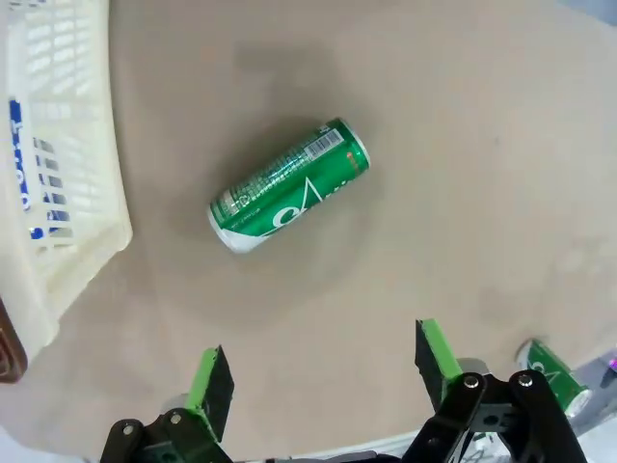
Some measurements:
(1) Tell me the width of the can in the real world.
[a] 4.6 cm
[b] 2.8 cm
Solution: a
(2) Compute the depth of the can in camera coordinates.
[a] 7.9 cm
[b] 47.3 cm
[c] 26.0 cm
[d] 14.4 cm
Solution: c
